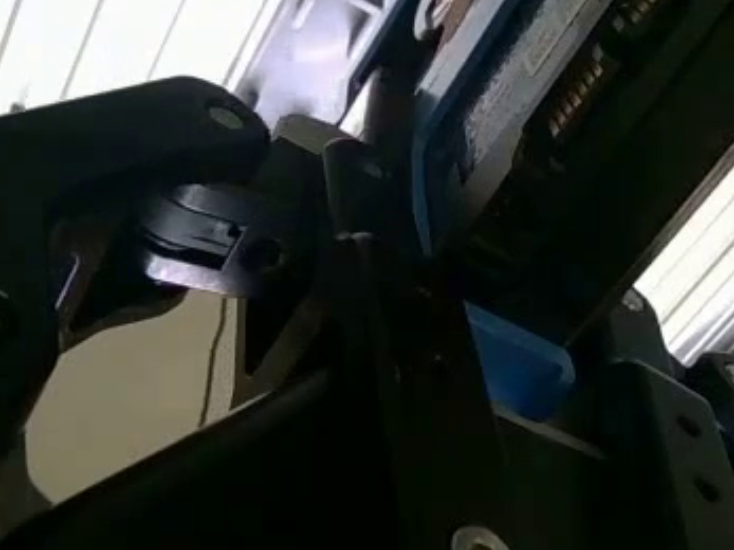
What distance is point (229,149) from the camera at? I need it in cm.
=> approx. 10.6 cm
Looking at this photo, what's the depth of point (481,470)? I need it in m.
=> approx. 0.077 m
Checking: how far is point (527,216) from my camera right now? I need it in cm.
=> approx. 10.8 cm
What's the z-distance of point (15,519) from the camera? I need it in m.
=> approx. 0.069 m
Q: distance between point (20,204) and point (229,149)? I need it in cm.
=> approx. 2.9 cm
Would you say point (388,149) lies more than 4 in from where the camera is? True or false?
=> true
